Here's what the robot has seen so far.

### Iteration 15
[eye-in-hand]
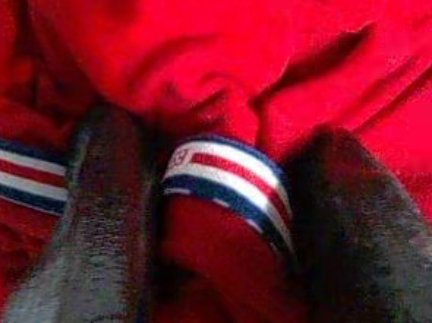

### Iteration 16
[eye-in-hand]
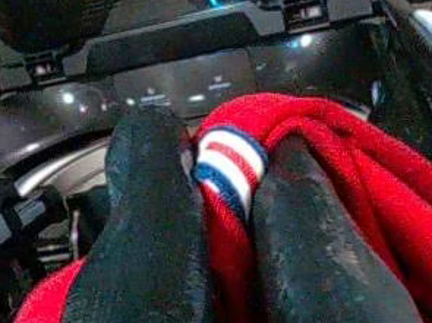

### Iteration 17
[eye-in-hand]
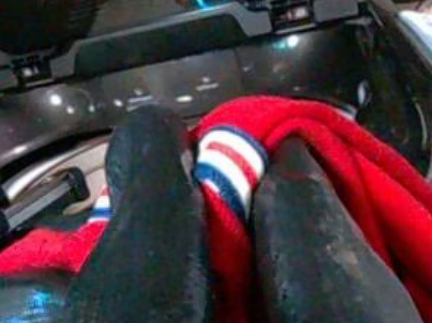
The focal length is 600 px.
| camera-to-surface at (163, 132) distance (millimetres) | 85 |
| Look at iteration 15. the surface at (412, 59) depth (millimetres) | 98 |
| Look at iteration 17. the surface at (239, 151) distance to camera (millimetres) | 85 |
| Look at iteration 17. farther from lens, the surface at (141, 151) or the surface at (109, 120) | surface at (109, 120) |
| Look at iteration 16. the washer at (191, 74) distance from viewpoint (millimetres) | 672 |
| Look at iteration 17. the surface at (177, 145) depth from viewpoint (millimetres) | 83 |
